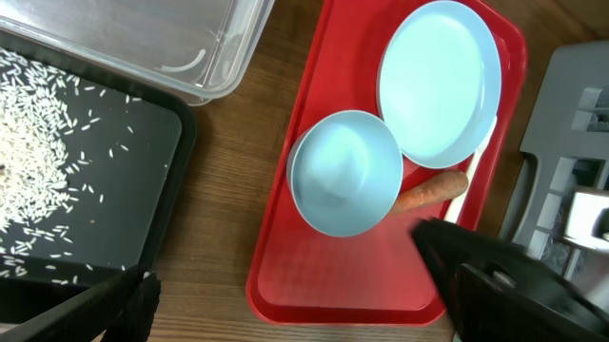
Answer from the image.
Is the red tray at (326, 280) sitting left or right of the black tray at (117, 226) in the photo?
right
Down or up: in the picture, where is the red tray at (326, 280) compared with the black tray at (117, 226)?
down
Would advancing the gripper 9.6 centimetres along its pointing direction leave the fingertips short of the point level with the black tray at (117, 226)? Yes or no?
Yes
